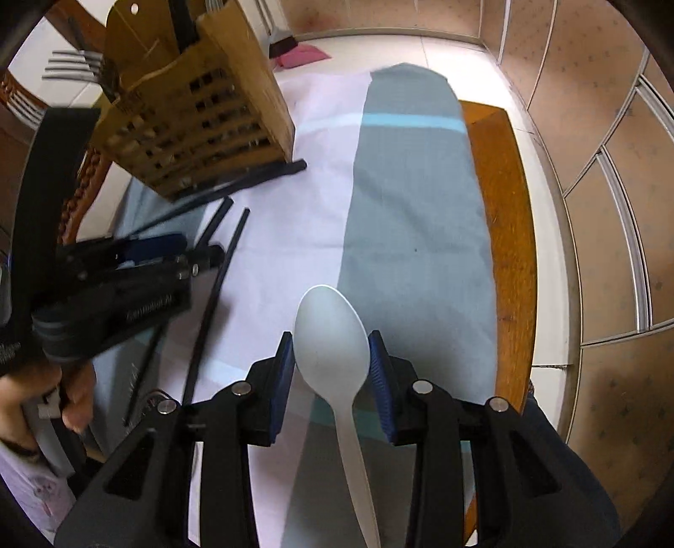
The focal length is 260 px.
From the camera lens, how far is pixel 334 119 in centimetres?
19.1

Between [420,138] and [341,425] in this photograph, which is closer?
[341,425]

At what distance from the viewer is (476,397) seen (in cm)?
10.6

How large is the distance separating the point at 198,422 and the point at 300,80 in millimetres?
317

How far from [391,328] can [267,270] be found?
84 millimetres

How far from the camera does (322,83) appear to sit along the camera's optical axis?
22.1 cm

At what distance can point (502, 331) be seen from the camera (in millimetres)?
122

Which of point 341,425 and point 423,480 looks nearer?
point 423,480

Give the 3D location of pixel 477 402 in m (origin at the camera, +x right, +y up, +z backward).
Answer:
(0.073, -0.065, -0.105)

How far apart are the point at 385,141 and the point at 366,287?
0.109 meters

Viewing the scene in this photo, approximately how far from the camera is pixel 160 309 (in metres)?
0.095

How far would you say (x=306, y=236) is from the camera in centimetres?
16.3

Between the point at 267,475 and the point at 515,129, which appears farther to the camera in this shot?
the point at 515,129

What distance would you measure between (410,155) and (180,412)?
0.612 ft

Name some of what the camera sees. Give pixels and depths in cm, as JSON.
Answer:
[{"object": "white plastic spoon", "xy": [331, 337], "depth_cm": 12.4}, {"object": "cloth-covered counter", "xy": [497, 219], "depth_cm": 14.4}]

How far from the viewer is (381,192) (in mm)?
157

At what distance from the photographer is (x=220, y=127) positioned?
0.142 meters

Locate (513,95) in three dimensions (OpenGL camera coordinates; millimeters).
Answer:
(745, 739, -685)
